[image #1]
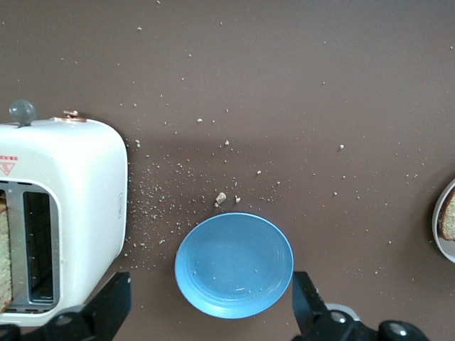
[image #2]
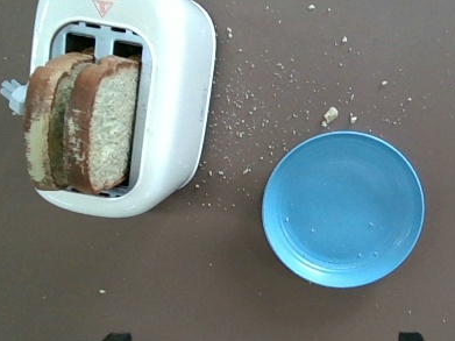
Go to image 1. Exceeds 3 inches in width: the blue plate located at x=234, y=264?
yes

